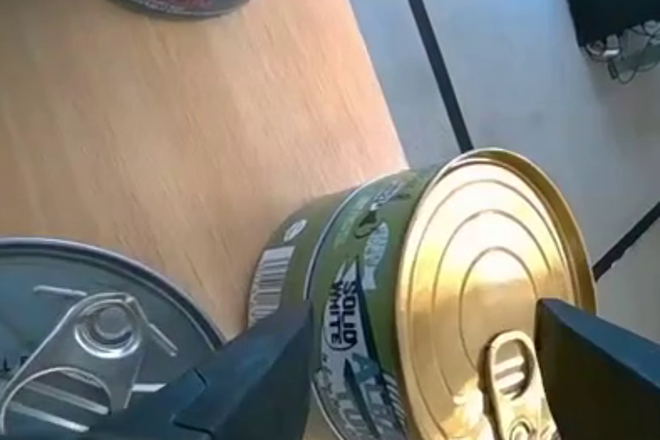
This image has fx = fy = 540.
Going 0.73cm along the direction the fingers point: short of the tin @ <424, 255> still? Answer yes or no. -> Yes.
